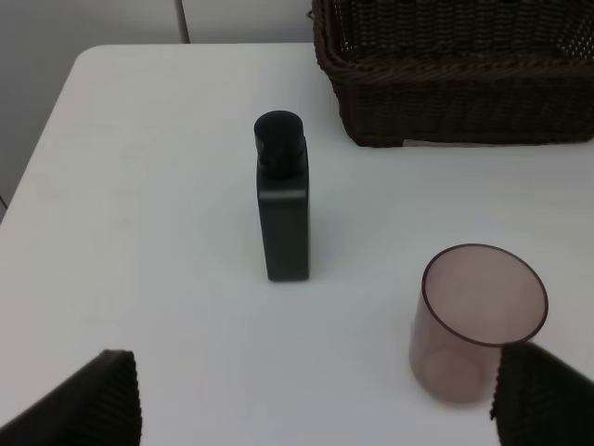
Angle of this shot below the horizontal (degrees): 50
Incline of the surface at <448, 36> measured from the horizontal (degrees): 77
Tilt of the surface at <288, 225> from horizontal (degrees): 86
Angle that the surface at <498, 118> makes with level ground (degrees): 81
